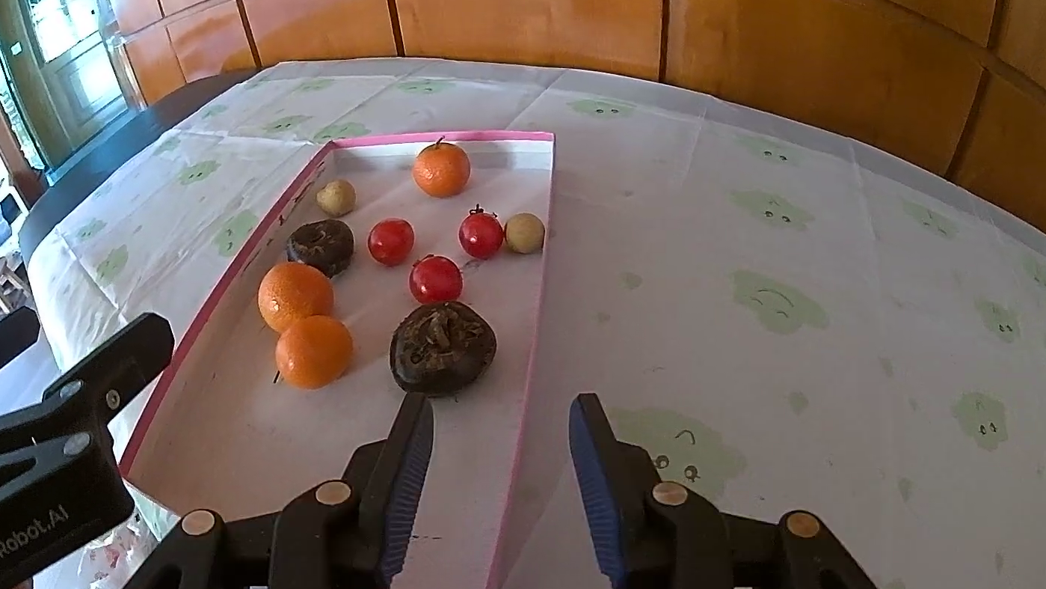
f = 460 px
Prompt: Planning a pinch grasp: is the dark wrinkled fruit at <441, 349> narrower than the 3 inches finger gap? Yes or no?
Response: Yes.

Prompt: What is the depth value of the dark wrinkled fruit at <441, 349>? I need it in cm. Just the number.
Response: 19.9

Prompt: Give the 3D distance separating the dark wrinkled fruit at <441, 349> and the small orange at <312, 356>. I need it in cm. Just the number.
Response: 6.1

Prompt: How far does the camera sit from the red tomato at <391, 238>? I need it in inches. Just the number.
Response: 10.3

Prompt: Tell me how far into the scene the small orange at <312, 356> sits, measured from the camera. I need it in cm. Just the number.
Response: 19.9

